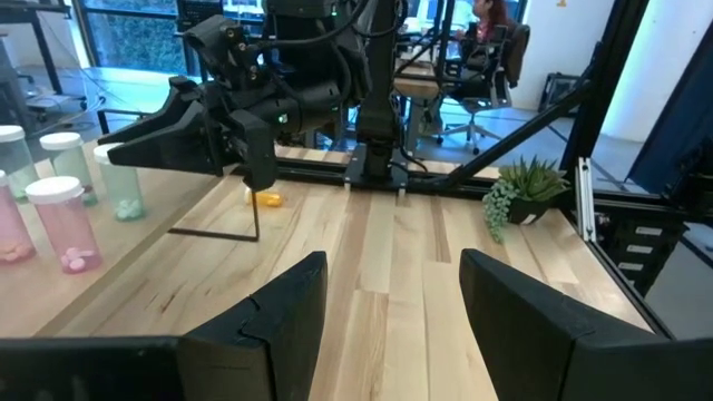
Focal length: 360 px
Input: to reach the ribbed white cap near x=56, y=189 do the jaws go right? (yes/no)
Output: no
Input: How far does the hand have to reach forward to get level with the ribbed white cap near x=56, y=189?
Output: Still 11.9 centimetres.
